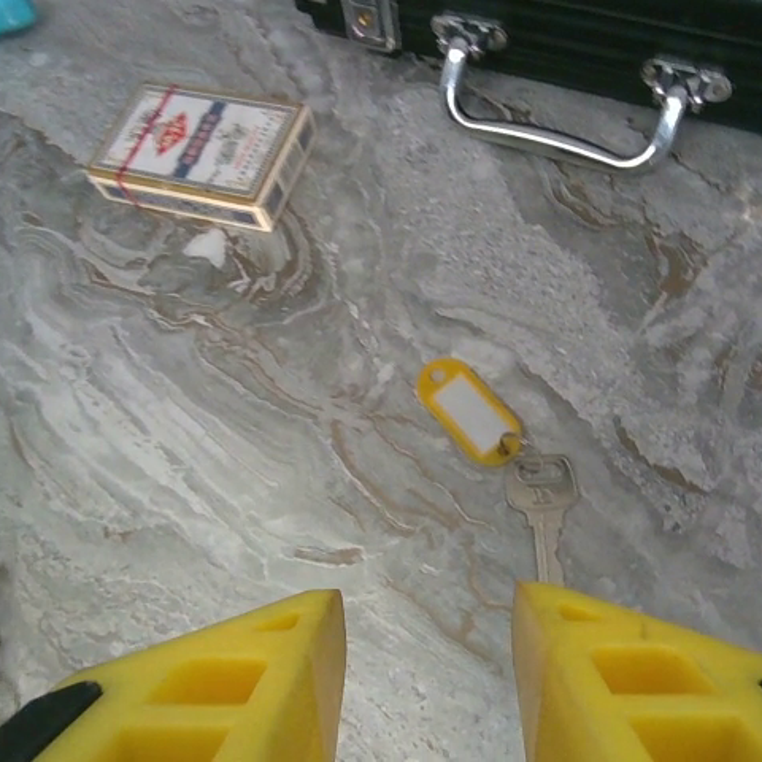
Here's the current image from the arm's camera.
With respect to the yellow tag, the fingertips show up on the left side of the frame.
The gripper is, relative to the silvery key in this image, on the left.
